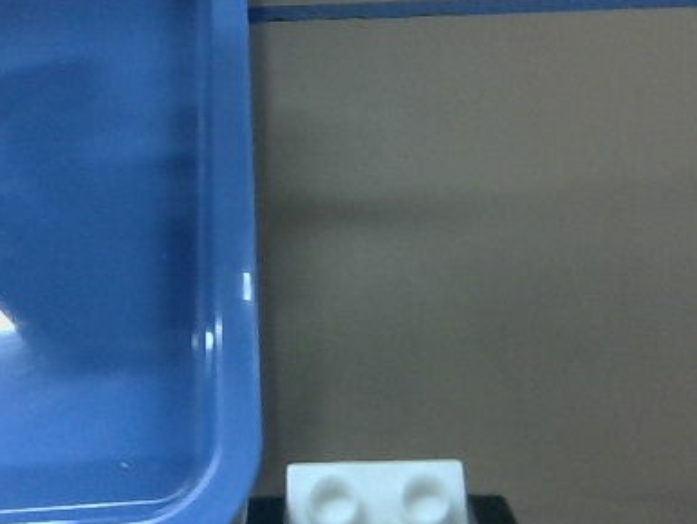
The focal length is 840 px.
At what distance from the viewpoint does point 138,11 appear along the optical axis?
1.241 ft

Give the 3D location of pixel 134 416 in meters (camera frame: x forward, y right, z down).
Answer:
(0.288, -0.074, 0.053)

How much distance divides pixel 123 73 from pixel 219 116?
3.03 inches

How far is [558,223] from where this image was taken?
32.1 centimetres

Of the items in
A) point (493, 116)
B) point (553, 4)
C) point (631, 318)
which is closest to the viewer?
point (631, 318)

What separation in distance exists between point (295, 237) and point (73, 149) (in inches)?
4.06

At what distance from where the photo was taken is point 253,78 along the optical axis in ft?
1.18

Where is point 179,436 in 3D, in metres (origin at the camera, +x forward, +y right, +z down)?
(0.283, -0.057, 0.059)

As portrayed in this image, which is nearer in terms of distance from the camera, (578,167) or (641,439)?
(641,439)

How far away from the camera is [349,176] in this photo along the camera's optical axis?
33.3 centimetres

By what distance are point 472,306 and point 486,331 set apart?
11mm

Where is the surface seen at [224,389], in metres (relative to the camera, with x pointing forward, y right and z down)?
(0.257, -0.038, 0.039)

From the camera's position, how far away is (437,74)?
1.170ft

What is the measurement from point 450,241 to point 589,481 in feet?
0.32

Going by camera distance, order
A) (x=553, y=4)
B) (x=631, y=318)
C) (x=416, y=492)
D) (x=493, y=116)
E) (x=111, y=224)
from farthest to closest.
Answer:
(x=553, y=4), (x=493, y=116), (x=111, y=224), (x=631, y=318), (x=416, y=492)

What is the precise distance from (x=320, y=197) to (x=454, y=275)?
61 millimetres

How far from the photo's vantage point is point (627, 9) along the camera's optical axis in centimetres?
37.2

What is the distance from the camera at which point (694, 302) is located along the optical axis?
0.999 ft

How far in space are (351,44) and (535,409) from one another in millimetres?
176

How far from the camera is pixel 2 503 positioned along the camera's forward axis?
274 mm

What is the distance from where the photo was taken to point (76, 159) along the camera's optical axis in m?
0.34

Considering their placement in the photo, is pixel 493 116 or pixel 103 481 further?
pixel 493 116

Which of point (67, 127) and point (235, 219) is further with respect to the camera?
point (67, 127)
